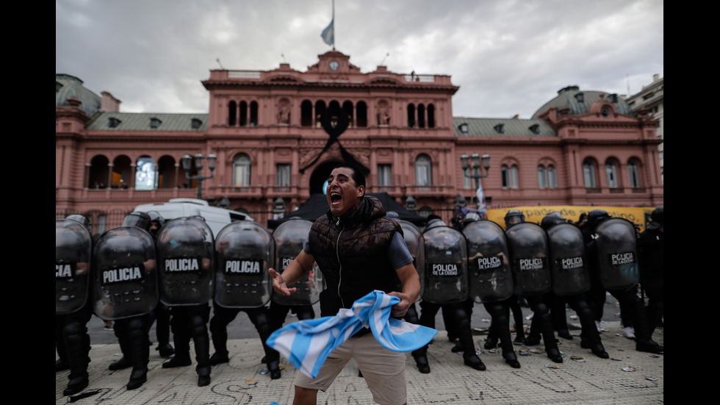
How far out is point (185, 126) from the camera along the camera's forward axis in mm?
30438

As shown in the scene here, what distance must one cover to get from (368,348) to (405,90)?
94.3ft

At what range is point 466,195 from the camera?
2842cm

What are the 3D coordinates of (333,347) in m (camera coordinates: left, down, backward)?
(0.14, 0.80, -1.91)

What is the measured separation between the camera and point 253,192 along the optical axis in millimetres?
26047

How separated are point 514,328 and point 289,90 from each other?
25489mm

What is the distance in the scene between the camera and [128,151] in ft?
91.7

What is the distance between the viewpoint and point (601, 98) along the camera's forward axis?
31.3 m

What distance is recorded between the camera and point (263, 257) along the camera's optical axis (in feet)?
14.6

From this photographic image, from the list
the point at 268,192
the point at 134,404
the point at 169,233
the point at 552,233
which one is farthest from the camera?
the point at 268,192

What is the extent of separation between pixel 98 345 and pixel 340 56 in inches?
1073

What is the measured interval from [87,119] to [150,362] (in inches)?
1232

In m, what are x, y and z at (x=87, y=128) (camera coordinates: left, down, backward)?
(23.10, -6.30, -29.16)

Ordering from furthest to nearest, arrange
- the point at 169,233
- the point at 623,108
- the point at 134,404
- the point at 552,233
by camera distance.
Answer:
the point at 623,108, the point at 552,233, the point at 169,233, the point at 134,404

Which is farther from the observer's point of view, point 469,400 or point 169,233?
point 169,233

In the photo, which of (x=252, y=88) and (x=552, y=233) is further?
(x=252, y=88)

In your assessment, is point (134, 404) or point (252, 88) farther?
point (252, 88)

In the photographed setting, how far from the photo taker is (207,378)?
4.11 meters

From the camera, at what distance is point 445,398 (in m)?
3.65

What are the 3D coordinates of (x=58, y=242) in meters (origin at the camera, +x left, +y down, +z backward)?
(3.42, 0.46, -3.89)

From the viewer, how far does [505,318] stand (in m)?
4.76

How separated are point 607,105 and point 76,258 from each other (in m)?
38.1

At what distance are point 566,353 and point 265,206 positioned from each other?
23.8 metres
